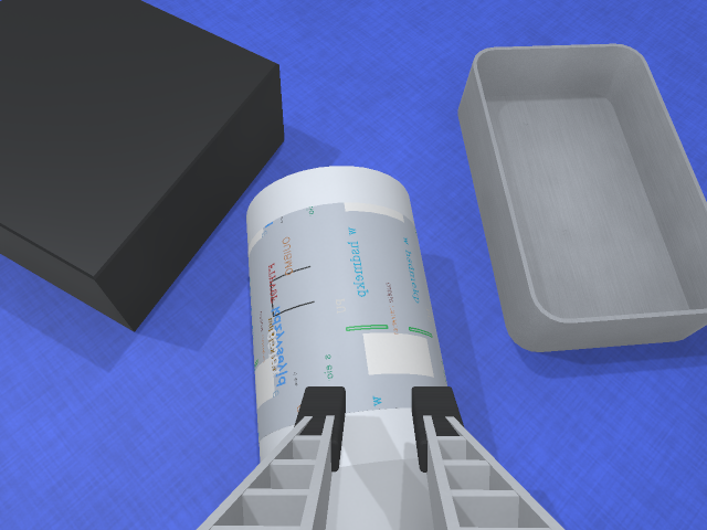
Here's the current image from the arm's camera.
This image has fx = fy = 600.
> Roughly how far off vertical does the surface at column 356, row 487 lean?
Around 55°
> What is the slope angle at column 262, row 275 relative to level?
Around 57°
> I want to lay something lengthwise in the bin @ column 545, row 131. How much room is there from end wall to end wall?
Around 13.4cm
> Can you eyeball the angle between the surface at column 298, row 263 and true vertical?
Around 65°
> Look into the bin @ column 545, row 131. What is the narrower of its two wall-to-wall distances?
Around 8.0cm
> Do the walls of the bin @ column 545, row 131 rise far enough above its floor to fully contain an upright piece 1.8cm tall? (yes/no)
Yes
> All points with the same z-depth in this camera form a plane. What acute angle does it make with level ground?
Around 27°
